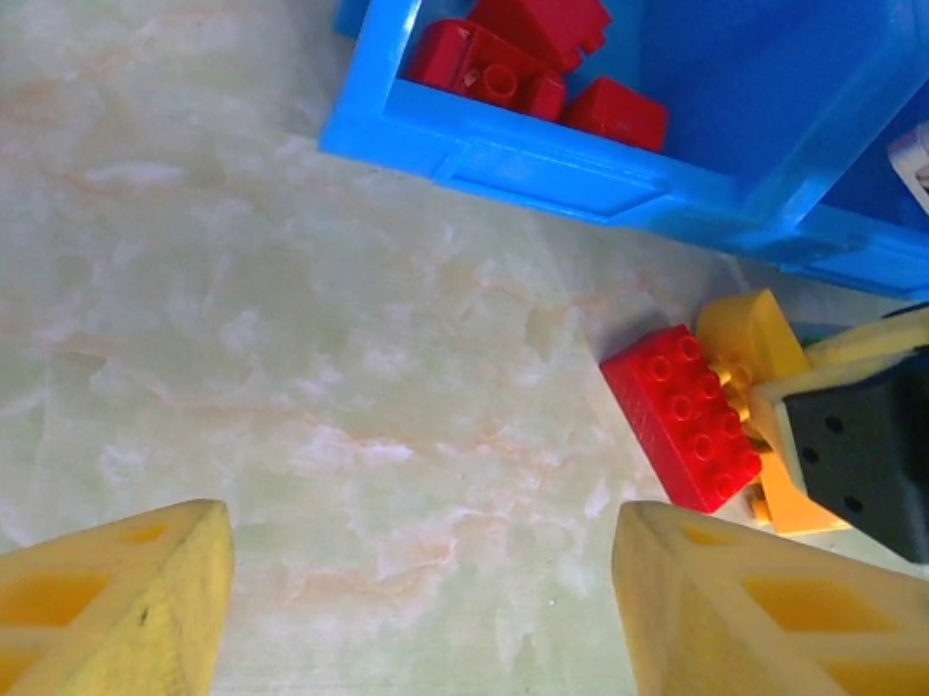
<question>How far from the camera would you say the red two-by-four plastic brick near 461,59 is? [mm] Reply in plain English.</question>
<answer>The red two-by-four plastic brick near 461,59 sits about 247 mm away.</answer>
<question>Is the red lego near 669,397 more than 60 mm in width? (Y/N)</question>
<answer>N</answer>
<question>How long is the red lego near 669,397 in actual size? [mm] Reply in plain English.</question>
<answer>It measures roughly 65 mm.</answer>
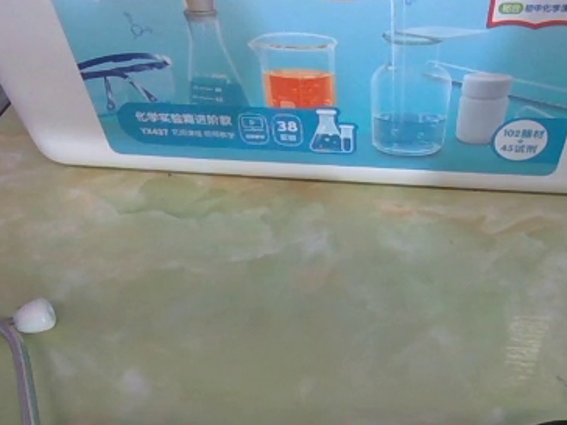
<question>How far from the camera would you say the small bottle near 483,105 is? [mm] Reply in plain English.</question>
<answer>The small bottle near 483,105 sits about 215 mm away.</answer>
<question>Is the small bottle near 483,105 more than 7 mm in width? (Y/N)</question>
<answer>Y</answer>
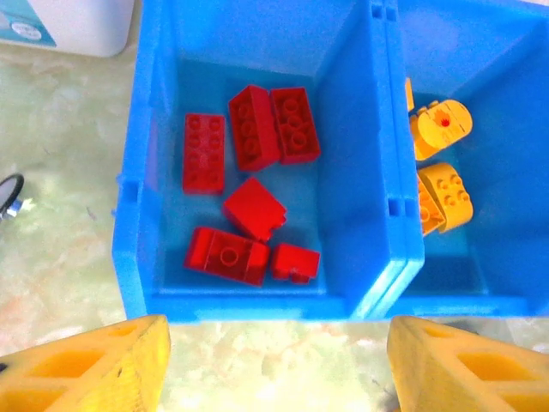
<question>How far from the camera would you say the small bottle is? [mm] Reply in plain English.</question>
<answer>The small bottle sits about 251 mm away.</answer>
